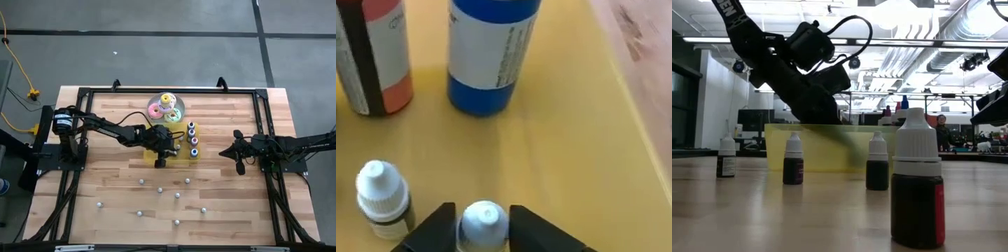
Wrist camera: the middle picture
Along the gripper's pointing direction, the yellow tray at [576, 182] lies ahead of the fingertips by 1.8 inches.
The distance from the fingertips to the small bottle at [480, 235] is 0.4 inches.
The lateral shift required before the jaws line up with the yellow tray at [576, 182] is 1.8 inches to the right.
